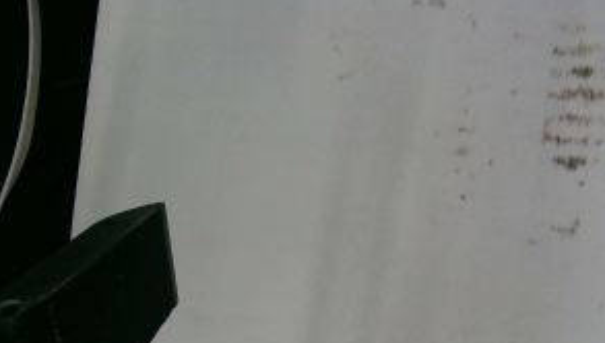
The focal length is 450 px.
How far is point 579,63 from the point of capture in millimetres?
210

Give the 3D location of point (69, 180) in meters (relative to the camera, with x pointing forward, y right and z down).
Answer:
(0.250, -0.122, 0.005)

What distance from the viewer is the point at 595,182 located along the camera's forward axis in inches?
8.17

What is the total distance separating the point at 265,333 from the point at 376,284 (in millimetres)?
60

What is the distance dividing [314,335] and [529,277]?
0.360 ft

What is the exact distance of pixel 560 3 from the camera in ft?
0.70

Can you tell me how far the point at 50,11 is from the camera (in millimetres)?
297

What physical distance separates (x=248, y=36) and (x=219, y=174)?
2.70 inches

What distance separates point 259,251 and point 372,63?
0.11 m

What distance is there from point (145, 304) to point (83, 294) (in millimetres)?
18

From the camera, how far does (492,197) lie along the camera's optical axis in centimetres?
21.2

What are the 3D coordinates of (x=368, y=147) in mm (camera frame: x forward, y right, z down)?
(218, 33, -11)

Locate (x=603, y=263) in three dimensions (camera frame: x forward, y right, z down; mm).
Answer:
(206, 150, 45)

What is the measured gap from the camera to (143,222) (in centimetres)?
8.6

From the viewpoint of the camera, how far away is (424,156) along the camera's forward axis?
0.21 m

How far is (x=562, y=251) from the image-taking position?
0.21 metres

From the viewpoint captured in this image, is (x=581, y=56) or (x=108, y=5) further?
(x=108, y=5)

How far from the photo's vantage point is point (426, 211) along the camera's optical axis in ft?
0.70

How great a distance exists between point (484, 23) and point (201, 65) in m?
0.14
